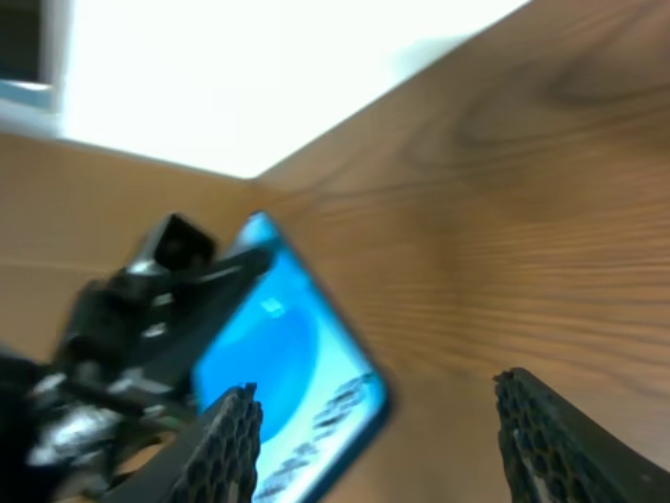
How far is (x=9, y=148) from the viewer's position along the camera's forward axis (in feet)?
2.578

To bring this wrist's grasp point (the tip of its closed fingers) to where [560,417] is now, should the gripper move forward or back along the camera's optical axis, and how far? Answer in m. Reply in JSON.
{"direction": "back", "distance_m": 0.025}

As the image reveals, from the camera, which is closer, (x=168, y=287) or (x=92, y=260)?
(x=168, y=287)

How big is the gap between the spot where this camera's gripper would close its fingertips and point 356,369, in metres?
0.046

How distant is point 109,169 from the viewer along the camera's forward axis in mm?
855

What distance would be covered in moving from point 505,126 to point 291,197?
443 millimetres

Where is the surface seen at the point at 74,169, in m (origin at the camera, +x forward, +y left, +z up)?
(0.829, 0.460, 0.145)

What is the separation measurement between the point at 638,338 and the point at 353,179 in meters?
0.412

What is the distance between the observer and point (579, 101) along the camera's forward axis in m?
0.357

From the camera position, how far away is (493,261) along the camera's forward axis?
1.352 ft

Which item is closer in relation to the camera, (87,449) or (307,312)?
(307,312)

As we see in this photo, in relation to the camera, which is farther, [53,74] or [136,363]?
[53,74]

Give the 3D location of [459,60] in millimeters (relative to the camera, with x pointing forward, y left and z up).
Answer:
(480, -136, 206)

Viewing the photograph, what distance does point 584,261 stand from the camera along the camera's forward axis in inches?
13.30

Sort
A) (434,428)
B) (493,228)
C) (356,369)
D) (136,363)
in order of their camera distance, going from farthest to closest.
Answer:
(434,428), (493,228), (136,363), (356,369)

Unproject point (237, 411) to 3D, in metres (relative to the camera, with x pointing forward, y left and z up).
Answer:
(0.090, 0.019, -0.031)

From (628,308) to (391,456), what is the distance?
0.304m

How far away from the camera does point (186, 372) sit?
0.699ft

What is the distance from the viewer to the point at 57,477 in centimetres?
24.6

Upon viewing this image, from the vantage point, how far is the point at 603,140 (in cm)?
33.6

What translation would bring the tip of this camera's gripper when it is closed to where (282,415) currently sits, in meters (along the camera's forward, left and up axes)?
(0.064, 0.024, -0.022)

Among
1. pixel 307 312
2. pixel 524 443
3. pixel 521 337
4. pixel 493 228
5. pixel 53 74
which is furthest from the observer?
pixel 53 74

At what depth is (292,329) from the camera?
0.590 ft

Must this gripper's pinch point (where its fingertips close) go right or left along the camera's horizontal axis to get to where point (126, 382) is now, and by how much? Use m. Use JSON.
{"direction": "left", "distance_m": 0.099}

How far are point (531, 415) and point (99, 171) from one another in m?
0.912

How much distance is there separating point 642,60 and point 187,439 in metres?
0.390

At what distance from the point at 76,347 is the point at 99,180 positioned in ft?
2.355
